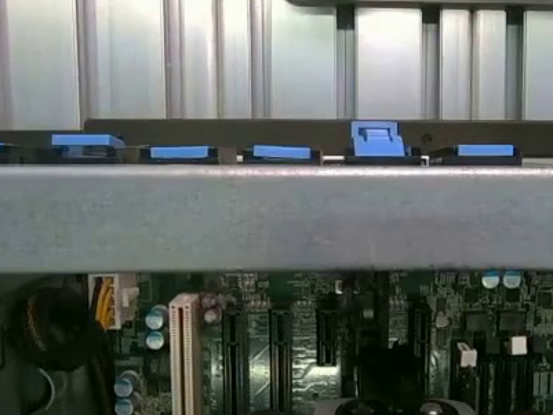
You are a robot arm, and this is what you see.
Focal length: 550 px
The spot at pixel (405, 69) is 0mm above the tabletop.
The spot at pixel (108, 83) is 0mm above the tabletop.
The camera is 254mm above the tabletop.
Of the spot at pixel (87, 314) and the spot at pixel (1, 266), the spot at pixel (1, 266) is higher.
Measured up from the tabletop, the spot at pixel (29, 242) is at 167mm.
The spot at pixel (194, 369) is 23mm above the tabletop.
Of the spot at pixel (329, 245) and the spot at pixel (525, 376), the spot at pixel (525, 376) is lower.
